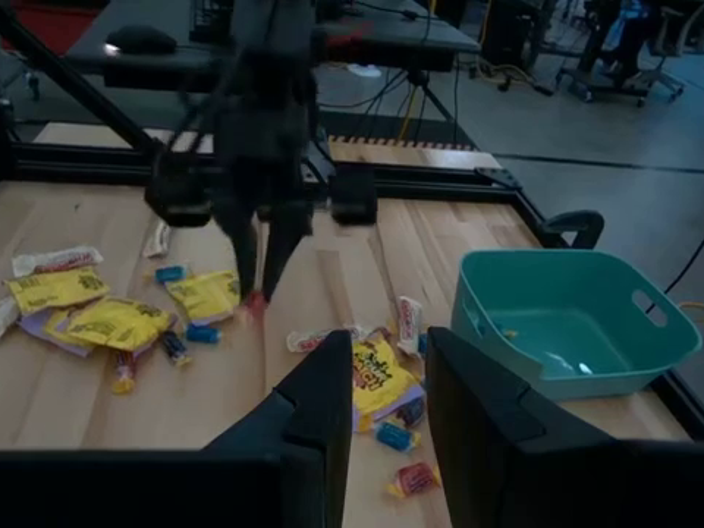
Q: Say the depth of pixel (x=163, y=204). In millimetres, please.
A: Depth: 389 millimetres.
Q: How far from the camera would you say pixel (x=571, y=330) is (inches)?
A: That's 21.1 inches.
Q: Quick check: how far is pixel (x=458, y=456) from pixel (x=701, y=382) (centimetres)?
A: About 209.3 centimetres apart.
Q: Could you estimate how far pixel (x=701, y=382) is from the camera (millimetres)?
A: Roughly 1733 millimetres.
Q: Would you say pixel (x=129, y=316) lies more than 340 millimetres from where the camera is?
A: yes
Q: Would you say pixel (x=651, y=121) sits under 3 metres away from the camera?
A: no
